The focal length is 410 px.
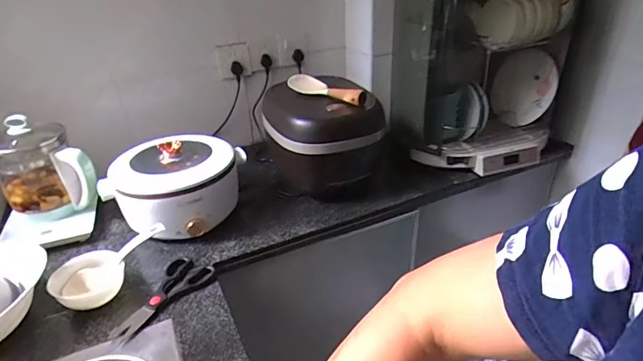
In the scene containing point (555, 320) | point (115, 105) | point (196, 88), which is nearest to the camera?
point (555, 320)

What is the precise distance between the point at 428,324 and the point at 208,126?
1.30 metres

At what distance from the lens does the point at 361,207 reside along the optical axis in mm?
957

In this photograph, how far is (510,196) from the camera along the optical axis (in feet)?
3.69

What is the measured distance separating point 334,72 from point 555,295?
126.7 centimetres

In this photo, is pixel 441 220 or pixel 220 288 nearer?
pixel 220 288

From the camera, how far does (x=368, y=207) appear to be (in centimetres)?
95.9

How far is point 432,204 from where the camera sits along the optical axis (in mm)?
1021

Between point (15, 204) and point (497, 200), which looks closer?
point (15, 204)

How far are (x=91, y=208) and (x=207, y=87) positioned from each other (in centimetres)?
55.7

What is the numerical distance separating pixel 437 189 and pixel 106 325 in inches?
30.29

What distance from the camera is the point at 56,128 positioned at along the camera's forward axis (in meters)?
0.98

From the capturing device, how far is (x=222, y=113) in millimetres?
1398

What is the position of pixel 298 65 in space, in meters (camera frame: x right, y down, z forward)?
(-0.064, -0.326, 1.173)

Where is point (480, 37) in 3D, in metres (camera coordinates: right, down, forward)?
(0.398, -0.360, 1.034)

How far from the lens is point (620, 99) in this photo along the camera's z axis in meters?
1.13

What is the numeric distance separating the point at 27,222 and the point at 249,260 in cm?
51.9

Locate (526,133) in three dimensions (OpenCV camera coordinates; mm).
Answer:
(565, -130, 1140)

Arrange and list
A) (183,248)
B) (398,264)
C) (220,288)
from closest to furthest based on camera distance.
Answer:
(220,288)
(183,248)
(398,264)

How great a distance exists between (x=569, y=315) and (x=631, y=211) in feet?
0.22

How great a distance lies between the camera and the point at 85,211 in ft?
3.16

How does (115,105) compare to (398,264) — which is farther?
(115,105)

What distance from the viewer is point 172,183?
0.84m
